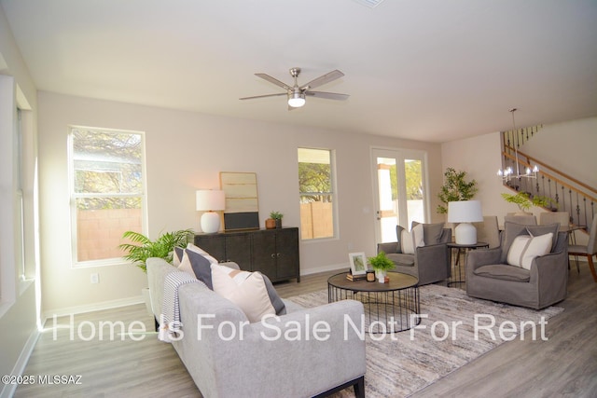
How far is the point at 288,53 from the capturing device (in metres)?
3.05

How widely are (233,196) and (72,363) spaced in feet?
9.47

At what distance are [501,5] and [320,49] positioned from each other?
145 cm

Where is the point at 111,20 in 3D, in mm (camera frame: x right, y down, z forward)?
(-1431, -1363, 2465)

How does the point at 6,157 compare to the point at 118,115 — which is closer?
the point at 6,157

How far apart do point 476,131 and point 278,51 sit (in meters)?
5.48

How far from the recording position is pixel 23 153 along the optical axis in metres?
3.23

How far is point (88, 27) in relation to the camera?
2.55 m

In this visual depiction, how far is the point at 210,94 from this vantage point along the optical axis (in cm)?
407

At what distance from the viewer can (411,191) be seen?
738 cm

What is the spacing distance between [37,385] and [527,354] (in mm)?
3595

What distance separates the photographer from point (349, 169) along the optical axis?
20.9 ft

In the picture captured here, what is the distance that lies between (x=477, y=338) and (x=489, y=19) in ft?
8.70

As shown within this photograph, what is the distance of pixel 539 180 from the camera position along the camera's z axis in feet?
23.4

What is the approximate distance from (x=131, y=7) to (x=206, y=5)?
543 millimetres

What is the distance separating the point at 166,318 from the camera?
79.6 inches

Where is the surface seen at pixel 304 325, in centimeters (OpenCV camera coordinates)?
(3, 67, 170)

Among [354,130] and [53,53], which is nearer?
[53,53]

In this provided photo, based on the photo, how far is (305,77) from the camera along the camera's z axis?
358 cm

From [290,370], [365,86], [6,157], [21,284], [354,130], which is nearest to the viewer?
[290,370]

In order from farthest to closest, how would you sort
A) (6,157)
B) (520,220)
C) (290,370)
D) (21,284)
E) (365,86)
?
(520,220)
(365,86)
(21,284)
(6,157)
(290,370)

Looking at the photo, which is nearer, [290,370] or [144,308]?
[290,370]

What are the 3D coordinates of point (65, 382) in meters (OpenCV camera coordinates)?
(-1.67, 1.32, 2.31)
